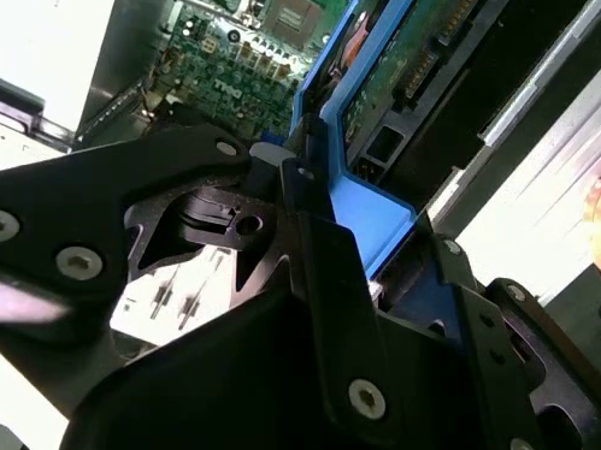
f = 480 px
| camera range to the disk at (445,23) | 0.112 m |
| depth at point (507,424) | 0.075 m |
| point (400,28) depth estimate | 0.133 m |
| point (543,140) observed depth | 0.462 m |
